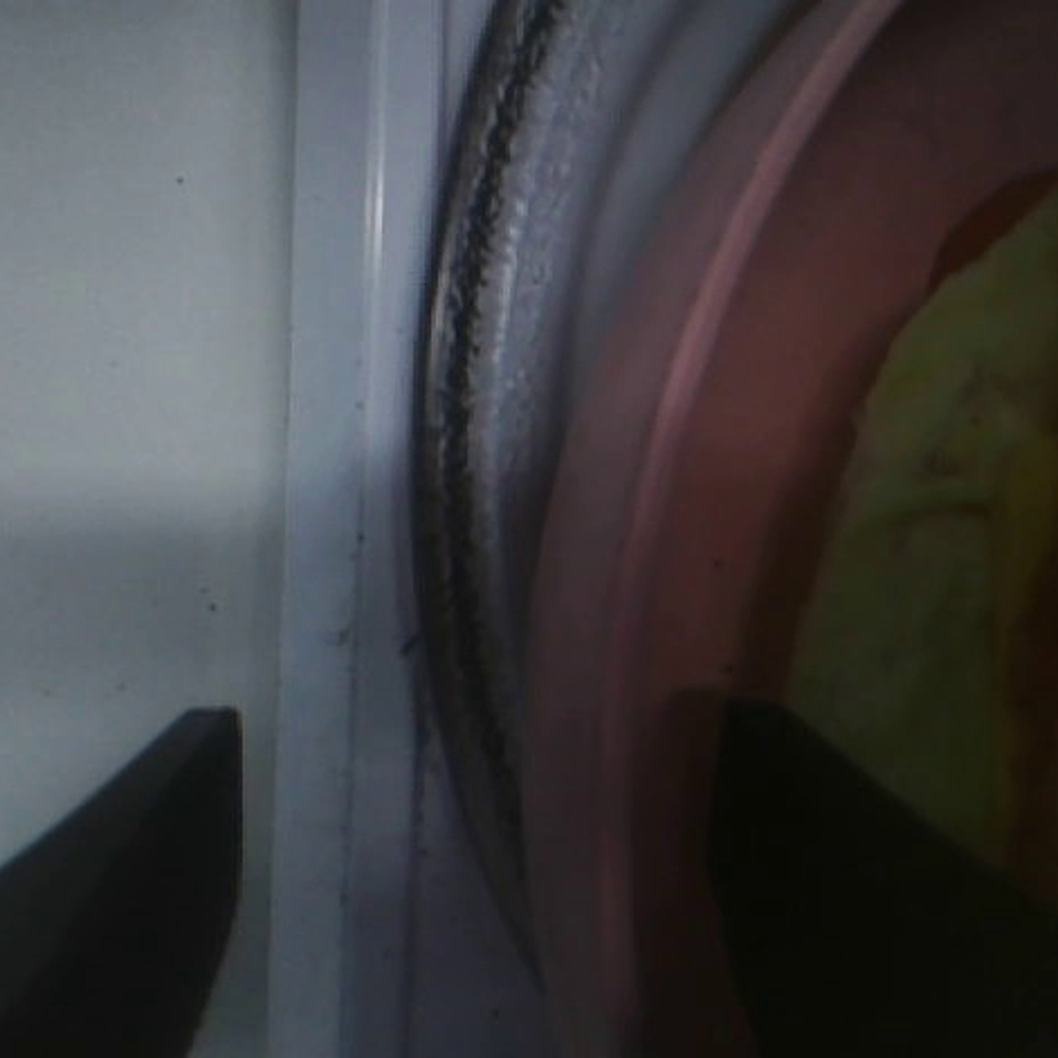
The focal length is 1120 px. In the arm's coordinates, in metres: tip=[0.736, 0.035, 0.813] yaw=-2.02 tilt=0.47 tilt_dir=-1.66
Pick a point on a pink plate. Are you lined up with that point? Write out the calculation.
Pink plate: at (782, 270)
Going straight down, the gripper lands at: (408, 719)
Gap right in the image ~ 0.049 m
Gap up in the image ~ 0.055 m
Image right, in the arm's axes = (cos(yaw), sin(yaw)) = (cos(-2.02), sin(-2.02)) = (-0.434, -0.901)
Image up, in the arm's axes = (-sin(yaw), cos(yaw)) = (0.901, -0.434)
Move = gap right * image right + gap up * image up = 0.049 * (-0.434, -0.901) + 0.055 * (0.901, -0.434) = (0.028, -0.068) m
Goal = tip + move = (0.736, 0.035) + (0.028, -0.068) = (0.764, -0.033) m
Distance to move = sqrt(0.028**2 + (-0.068)**2) = 0.074 m
Lined up (within 0.02 m)? 0.074 >= 0.02, so no
